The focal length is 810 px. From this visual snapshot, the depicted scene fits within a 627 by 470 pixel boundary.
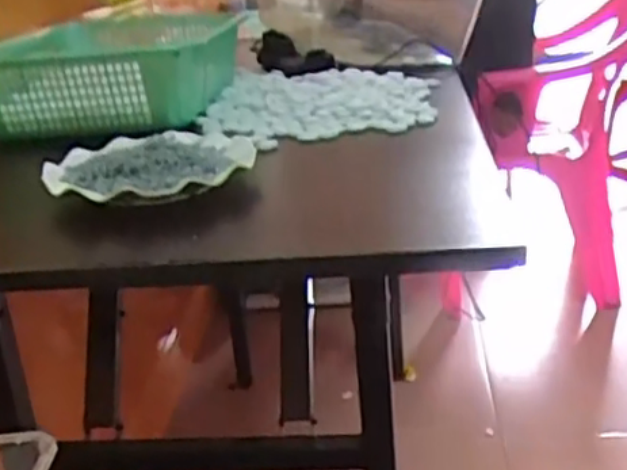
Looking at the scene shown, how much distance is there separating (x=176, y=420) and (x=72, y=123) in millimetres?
1071

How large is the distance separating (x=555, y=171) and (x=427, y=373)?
26.02 inches

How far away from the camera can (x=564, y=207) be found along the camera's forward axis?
2.19 m

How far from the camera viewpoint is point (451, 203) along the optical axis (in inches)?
51.19

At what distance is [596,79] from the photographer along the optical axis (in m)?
2.17

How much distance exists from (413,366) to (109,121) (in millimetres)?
1122

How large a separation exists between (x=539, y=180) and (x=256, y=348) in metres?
0.83

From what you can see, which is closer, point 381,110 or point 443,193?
point 381,110

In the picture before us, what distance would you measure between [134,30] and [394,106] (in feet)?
1.74

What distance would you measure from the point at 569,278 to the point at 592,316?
268 mm

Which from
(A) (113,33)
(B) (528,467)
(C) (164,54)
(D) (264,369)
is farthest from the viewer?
(D) (264,369)

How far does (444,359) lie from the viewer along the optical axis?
1.83m

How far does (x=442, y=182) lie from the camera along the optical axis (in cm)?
117.8

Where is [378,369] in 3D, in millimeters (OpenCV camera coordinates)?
(57, 118, 710)

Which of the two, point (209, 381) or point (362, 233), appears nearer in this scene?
point (362, 233)

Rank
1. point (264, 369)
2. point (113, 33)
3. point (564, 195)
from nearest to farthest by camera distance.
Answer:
point (113, 33) < point (264, 369) < point (564, 195)

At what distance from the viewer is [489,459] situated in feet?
4.96

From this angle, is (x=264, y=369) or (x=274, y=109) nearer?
(x=274, y=109)

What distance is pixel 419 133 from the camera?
949 mm

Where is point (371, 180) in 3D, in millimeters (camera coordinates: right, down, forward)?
(74, -68, 1020)

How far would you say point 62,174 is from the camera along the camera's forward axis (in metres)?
0.76

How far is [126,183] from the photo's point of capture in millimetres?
687

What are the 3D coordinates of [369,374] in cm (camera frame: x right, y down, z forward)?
(4.9, 12.4, 71.5)
